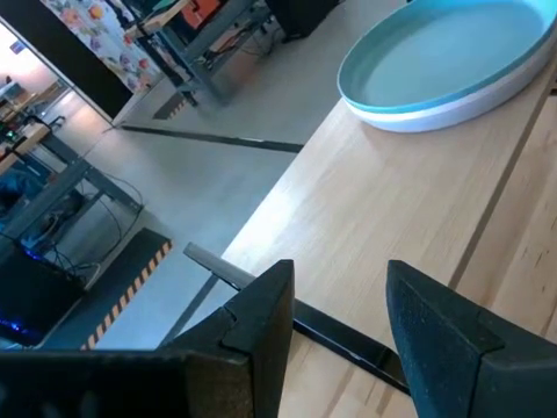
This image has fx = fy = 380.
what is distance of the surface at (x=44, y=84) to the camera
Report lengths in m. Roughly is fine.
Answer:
Maybe 4.78 meters.
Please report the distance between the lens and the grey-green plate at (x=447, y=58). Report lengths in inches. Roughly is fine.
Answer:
I'd say 13 inches.
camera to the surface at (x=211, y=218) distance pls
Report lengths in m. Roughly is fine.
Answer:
2.43 meters, roughly.
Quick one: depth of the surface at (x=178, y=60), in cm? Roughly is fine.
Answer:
Roughly 335 centimeters from the viewpoint.
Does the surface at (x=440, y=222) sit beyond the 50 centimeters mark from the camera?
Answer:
no
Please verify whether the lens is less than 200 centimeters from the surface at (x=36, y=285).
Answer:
no
